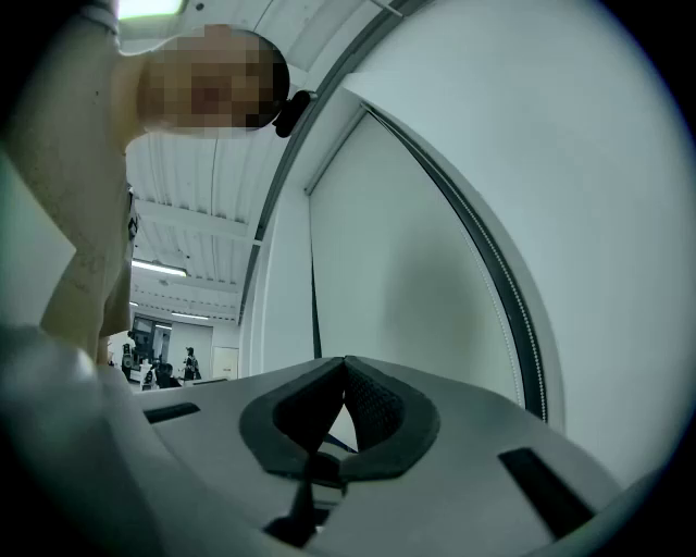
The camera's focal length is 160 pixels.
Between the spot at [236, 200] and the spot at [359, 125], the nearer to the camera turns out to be the spot at [359, 125].
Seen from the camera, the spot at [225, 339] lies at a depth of 4.78 m.
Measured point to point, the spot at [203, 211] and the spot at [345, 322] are 2.11 m apart.
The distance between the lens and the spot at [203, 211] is 1.50 m.
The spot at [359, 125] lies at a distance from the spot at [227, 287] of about 3.55 m.
